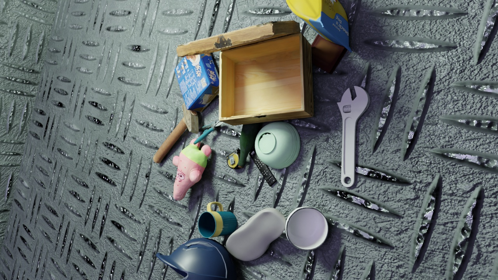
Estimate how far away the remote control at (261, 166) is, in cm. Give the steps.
Edge pixels: (251, 150), (274, 184)
Actual size across the view ≈ 13.1 cm
Apparent size = √((274 - 251)² + (184 - 150)²) = 41 px
Focal length ≈ 360 px
Depth = focal length × actual size / apparent size = 360 × 13.1 / 41 = 115.0 cm
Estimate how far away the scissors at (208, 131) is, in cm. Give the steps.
Edge pixels: (193, 143), (221, 121)
Actual size across the view ≈ 13.0 cm
Apparent size = √((221 - 193)² + (143 - 121)²) = 36 px
Depth = focal length × actual size / apparent size = 360 × 13.0 / 36 = 130.0 cm
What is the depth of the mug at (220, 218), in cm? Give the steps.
Edge pixels: (198, 221), (237, 221)
Actual size across the view ≈ 13.0 cm
Apparent size = 237 - 198 = 39 px
Depth = focal length × actual size / apparent size = 360 × 13.0 / 39 = 120.0 cm
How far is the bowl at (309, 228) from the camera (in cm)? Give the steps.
Edge pixels: (285, 228), (328, 228)
Actual size across the view ≈ 11.8 cm
Apparent size = 328 - 285 = 43 px
Depth = focal length × actual size / apparent size = 360 × 11.8 / 43 = 98.8 cm
